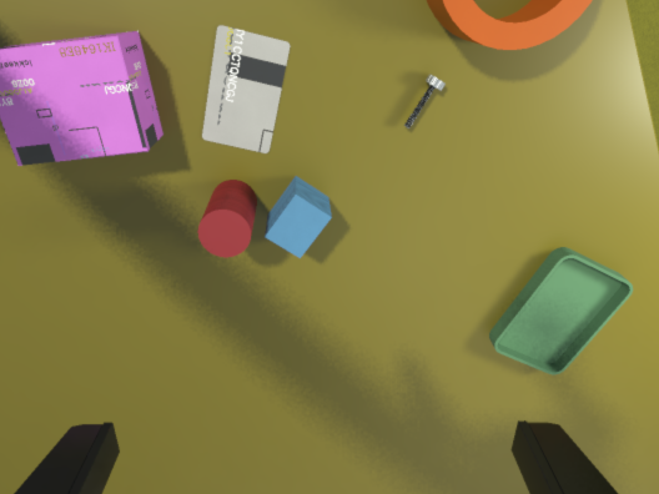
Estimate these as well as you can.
Q1. Between the bolt @ [424, 99] and the card @ [245, 89], what's the distance? Roughly is fine. Use a full sentence.
A1. Measured in 3D, the distance from the bolt @ [424, 99] to the card @ [245, 89] is 5 in.

Q2. Between the tray @ [559, 311] and the box @ [74, 97], what's the distance? Roughly is fine. Use a full sentence.
A2. Measured in 3D, the distance from the tray @ [559, 311] to the box @ [74, 97] is 18 in.

Q3. Between the cylinder @ [229, 218] and the block @ [297, 217], what's the distance? Roughly is fine. Use a full sentence.
A3. Measured in 3D, the distance from the cylinder @ [229, 218] to the block @ [297, 217] is 2 in.

Q4. Between the spot at pixel [481, 457] and the spot at pixel [21, 437], what's the distance? Roughly is fine. Use a full sentence.
A4. Measured in 3D, the distance from the spot at pixel [481, 457] to the spot at pixel [21, 437] is 20 in.

Q5. Between the spot at pixel [6, 45] and the spot at pixel [396, 56], what's the distance? Roughly is fine. Use a full sentence.
A5. Measured in 3D, the distance from the spot at pixel [6, 45] to the spot at pixel [396, 56] is 11 in.

Q6. Between the spot at pixel [227, 167] and the spot at pixel [590, 349], what's the distance? Roughly is fine. Use a full sentence.
A6. Measured in 3D, the distance from the spot at pixel [227, 167] to the spot at pixel [590, 349] is 16 in.

Q7. Work out how far the card @ [245, 89] is from the camera's viewpoint. Roughly is fine. Tell me briefly.
A7. The scene depth at the card @ [245, 89] is 16 in.

